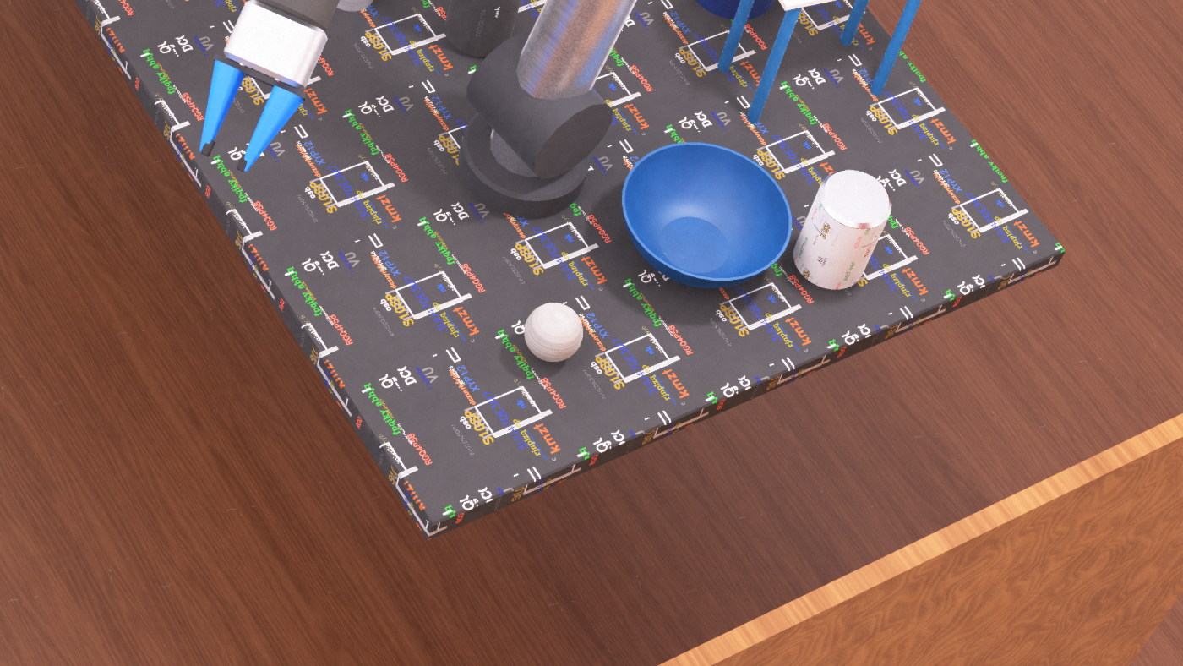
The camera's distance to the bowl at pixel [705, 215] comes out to 9.5 feet.
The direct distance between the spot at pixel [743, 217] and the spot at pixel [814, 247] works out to 0.3 feet.
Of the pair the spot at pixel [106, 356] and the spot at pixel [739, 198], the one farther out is the spot at pixel [106, 356].
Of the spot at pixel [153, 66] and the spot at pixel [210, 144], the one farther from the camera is the spot at pixel [153, 66].
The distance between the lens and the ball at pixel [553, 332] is 8.9 feet.
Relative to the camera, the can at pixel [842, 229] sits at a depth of 9.1 feet.
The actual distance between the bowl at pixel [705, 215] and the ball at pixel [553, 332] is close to 0.9 feet.
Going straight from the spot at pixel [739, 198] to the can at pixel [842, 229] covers 0.5 feet.
